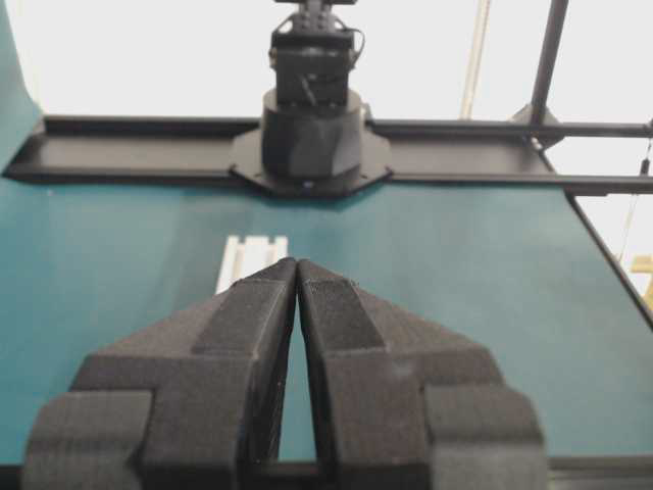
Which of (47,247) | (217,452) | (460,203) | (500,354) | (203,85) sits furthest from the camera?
(203,85)

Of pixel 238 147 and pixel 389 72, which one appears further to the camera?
pixel 389 72

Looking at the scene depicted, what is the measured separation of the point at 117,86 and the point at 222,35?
0.25 metres

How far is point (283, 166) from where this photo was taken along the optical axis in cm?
79.9

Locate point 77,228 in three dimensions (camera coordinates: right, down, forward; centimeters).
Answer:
(-26.6, -1.4, 72.6)

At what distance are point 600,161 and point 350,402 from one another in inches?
42.84

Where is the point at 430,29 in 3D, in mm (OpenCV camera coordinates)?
(242, -445, 1364)

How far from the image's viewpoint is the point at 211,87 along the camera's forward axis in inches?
53.85

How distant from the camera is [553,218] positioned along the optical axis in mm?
762

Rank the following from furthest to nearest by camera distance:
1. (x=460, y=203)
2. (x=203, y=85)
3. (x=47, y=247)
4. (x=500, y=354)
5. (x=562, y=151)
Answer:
(x=203, y=85) > (x=562, y=151) > (x=460, y=203) > (x=47, y=247) > (x=500, y=354)

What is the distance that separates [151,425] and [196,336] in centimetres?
2.1

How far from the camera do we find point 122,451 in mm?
78

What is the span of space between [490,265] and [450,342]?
596mm

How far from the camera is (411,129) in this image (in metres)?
0.97

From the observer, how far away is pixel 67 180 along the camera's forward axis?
819 mm

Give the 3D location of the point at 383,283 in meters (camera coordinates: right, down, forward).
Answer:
(0.068, 0.042, 0.645)

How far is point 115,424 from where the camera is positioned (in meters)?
0.08

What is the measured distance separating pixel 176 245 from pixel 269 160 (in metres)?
0.18

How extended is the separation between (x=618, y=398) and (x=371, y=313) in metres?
0.47

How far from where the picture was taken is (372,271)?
663mm

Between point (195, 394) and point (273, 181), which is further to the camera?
point (273, 181)

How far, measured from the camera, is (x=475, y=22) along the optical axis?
4.484 feet

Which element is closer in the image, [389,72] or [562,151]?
[562,151]
